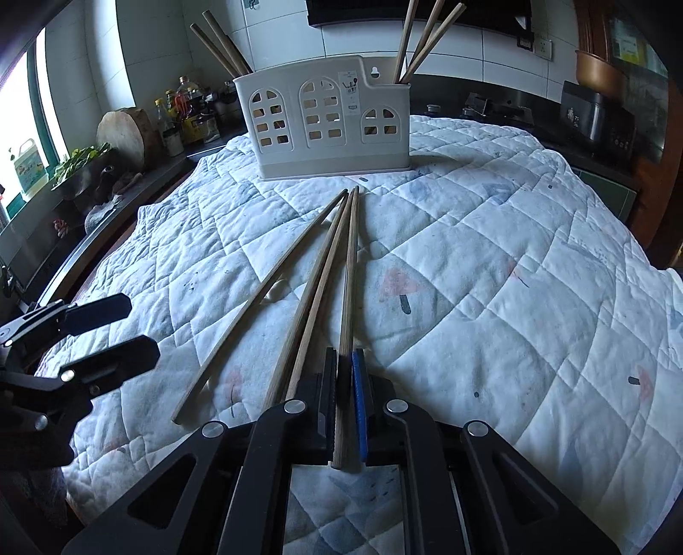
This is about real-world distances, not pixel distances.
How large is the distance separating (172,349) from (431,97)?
1.160 metres

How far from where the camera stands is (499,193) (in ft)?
0.770

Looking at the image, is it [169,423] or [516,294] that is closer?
[169,423]

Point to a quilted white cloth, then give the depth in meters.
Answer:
[491, 278], 0.160 meters

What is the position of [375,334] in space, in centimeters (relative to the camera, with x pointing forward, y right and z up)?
(14.3, 1.9, -2.4)

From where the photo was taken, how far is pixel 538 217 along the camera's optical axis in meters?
0.202

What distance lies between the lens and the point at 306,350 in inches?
5.37

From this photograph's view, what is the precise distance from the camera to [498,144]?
35.1 centimetres

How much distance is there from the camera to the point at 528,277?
155 mm

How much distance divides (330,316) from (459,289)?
0.274 feet

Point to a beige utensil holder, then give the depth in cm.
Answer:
[329,128], 24.8 cm

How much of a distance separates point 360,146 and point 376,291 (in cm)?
19.0

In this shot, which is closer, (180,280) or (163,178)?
(180,280)

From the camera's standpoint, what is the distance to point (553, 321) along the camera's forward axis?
5.05 inches

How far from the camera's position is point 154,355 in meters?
0.100

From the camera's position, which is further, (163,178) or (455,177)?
(163,178)

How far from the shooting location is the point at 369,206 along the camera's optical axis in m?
0.232

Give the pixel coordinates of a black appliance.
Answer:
(598, 124)

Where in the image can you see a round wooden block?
(124, 137)

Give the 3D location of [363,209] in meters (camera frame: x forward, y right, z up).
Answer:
(0.229, 0.021, 0.074)

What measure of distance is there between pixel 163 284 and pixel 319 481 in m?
0.207
